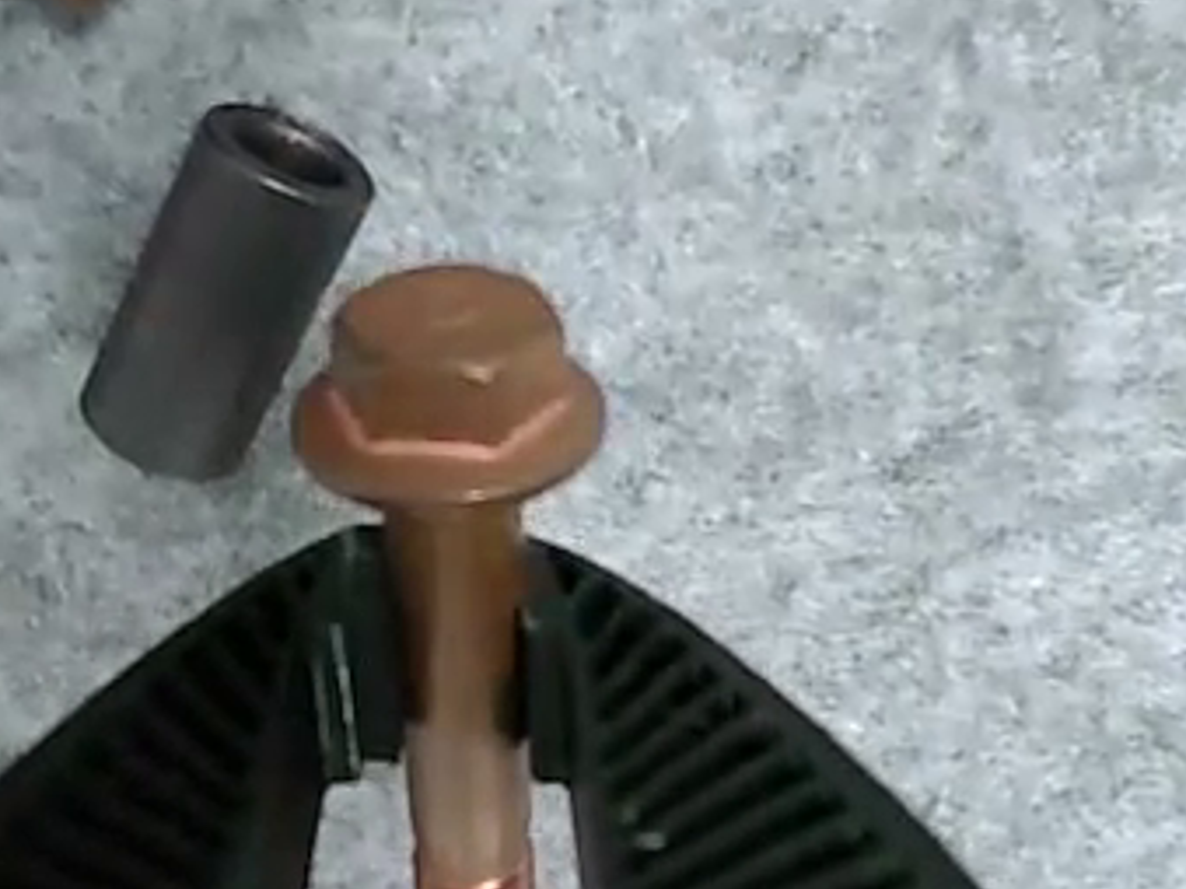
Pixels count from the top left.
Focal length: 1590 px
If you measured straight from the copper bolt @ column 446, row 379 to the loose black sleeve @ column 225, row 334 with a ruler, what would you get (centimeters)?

5.3cm.

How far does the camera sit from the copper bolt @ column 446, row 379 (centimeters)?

10.9cm.

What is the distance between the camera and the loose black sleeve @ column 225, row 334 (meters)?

0.156m.

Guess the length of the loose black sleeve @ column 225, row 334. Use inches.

1.5in.

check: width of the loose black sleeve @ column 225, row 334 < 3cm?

Yep.

